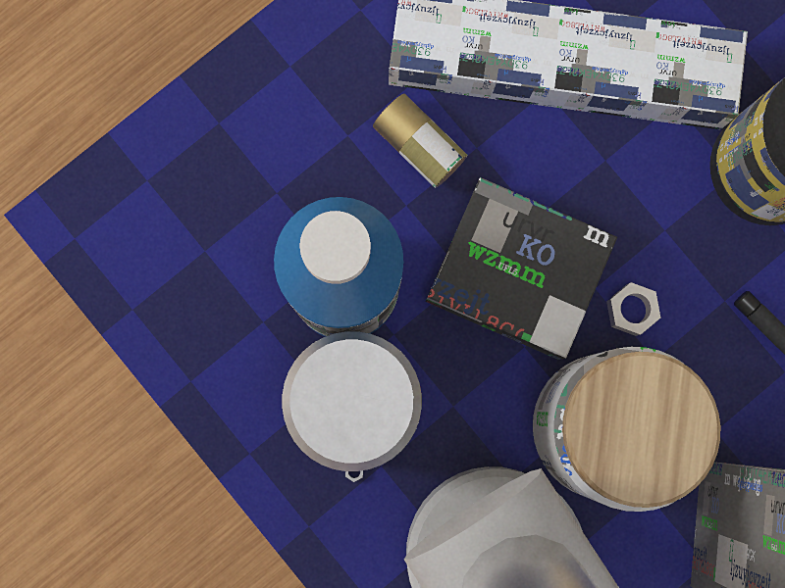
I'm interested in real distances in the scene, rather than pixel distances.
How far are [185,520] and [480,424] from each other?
2.589 ft

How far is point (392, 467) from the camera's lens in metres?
0.727

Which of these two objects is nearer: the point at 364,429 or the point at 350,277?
the point at 350,277

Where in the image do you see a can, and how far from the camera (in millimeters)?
[351, 401], 609 millimeters

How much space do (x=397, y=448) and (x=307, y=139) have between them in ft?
0.708

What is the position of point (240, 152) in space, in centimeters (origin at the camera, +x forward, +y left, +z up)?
(74.2, 8.7, 8.1)

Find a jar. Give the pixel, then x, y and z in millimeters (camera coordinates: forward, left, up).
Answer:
(627, 428), at (620, -112, -64)

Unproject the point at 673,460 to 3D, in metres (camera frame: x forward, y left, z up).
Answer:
(0.619, -0.134, -0.079)

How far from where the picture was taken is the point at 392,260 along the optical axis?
59.7 centimetres

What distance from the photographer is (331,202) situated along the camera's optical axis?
0.602 metres

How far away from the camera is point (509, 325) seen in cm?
70.6

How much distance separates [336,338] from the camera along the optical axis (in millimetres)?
613

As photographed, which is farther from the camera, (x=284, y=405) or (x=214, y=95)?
(x=214, y=95)

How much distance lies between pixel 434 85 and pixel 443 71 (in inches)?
1.03

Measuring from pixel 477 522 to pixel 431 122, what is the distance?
10.37 inches

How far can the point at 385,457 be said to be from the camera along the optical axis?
608 mm

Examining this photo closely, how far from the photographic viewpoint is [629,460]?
24.35 inches

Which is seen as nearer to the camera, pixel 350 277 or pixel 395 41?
pixel 350 277

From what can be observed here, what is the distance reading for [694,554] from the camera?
72.2 cm
